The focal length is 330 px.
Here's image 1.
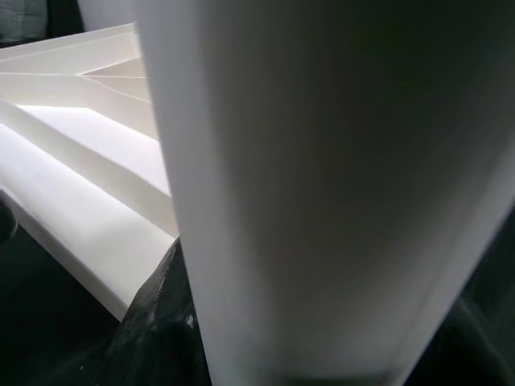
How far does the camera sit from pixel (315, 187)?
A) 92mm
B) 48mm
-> B) 48mm
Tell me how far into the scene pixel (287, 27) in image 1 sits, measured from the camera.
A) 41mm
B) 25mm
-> A) 41mm
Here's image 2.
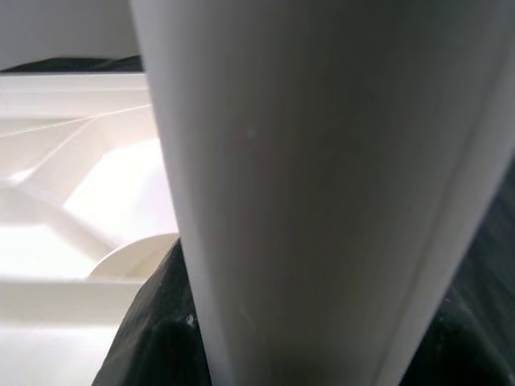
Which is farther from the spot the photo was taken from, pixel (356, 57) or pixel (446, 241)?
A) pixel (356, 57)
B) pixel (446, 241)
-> B) pixel (446, 241)
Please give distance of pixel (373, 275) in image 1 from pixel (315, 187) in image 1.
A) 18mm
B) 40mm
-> A) 18mm
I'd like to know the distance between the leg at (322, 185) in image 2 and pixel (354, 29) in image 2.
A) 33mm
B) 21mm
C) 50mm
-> B) 21mm
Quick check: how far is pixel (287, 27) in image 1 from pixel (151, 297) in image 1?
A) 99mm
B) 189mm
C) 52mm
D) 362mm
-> C) 52mm
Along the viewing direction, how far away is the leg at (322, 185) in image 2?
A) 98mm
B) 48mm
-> B) 48mm
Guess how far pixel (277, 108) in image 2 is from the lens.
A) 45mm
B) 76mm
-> A) 45mm
